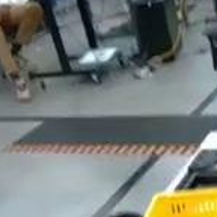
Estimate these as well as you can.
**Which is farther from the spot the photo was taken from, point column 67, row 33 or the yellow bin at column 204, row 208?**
It would be point column 67, row 33.

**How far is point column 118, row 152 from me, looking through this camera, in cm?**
Its depth is about 302.1 cm.

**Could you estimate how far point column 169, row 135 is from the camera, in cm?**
Looks like 306.9 cm.

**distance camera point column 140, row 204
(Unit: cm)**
About 239.8 cm from the camera.

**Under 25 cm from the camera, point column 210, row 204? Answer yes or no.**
no

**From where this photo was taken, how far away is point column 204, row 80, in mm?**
Somewhere near 3876 mm.

